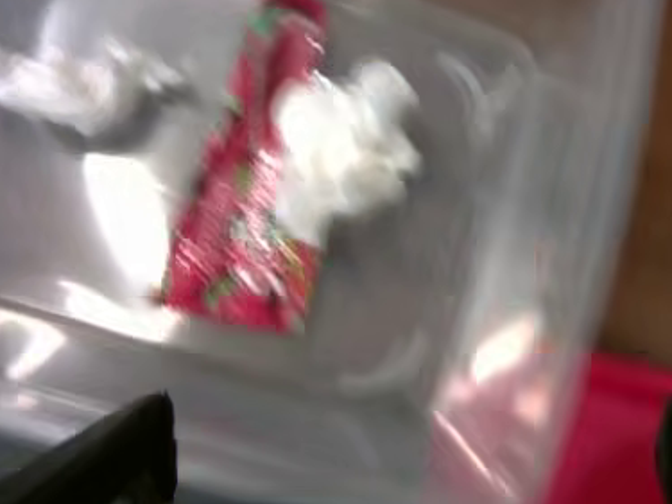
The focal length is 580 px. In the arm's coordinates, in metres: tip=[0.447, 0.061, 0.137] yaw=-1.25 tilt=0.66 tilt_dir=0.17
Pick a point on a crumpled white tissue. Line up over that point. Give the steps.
Crumpled white tissue: pixel (348, 146)
Spot straight below the gripper: (377, 373)
Offset right in the picture ≈ -0.014 m
Offset up in the picture ≈ 0.084 m
Picture right, in the arm's axes = (cos(yaw), sin(yaw)) = (cos(-1.25), sin(-1.25)) = (0.315, -0.949)
Picture up, in the arm's axes = (-sin(yaw), cos(yaw)) = (0.949, 0.315)
Move = offset right * picture right + offset up * picture up = -0.014 * (0.315, -0.949) + 0.084 * (0.949, 0.315) = (0.075, 0.040) m
New position = tip + move = (0.447, 0.061) + (0.075, 0.040) = (0.522, 0.101) m
Length of the move = sqrt(0.075^2 + 0.040^2) = 0.085 m
Lined up before moving (within 0.02 m)? 0.085 >= 0.02, so no
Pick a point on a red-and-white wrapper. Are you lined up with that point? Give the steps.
Red-and-white wrapper: pixel (249, 189)
Spot straight below the gripper: (377, 373)
Offset right in the picture ≈ -0.051 m
Offset up in the picture ≈ 0.069 m
Picture right, in the arm's axes = (cos(yaw), sin(yaw)) = (cos(-1.25), sin(-1.25)) = (0.315, -0.949)
Picture up, in the arm's axes = (-sin(yaw), cos(yaw)) = (0.949, 0.315)
Move = offset right * picture right + offset up * picture up = -0.051 * (0.315, -0.949) + 0.069 * (0.949, 0.315) = (0.049, 0.070) m
New position = tip + move = (0.447, 0.061) + (0.049, 0.070) = (0.496, 0.131) m
Length of the move = sqrt(0.049^2 + 0.070^2) = 0.085 m
Lined up (within 0.02 m)? 0.085 >= 0.02, so no
